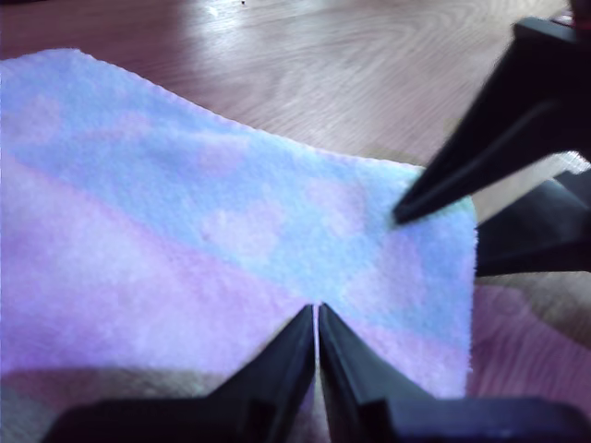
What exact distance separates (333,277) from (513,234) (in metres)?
0.080

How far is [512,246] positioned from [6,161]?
0.203 m

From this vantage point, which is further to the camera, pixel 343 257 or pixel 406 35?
pixel 406 35

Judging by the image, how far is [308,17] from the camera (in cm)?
33.2

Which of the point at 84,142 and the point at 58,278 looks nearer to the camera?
the point at 58,278

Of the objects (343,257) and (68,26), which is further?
(68,26)

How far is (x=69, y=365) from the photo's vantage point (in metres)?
0.116

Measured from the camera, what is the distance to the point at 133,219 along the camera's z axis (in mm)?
160

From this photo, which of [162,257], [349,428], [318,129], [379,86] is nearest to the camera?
[349,428]

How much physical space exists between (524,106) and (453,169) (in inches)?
1.38

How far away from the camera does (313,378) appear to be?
0.420 ft

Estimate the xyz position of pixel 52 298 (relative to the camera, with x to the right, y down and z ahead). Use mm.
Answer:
(-75, 22, 126)

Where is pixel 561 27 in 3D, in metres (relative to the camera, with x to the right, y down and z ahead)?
(0.082, -0.063, 0.132)

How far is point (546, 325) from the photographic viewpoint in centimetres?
18.3

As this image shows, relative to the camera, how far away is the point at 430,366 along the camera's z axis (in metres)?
0.145

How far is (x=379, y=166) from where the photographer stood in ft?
0.654

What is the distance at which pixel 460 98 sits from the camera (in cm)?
30.1

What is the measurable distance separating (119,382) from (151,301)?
2.8 centimetres

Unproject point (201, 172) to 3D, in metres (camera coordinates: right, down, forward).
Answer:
(-0.043, -0.024, 0.181)

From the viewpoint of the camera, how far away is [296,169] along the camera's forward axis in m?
0.194

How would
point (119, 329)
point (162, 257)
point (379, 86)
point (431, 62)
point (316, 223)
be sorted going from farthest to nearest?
point (431, 62)
point (379, 86)
point (316, 223)
point (162, 257)
point (119, 329)

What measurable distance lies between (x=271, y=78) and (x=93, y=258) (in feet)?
0.543

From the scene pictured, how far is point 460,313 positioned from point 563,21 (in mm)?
108
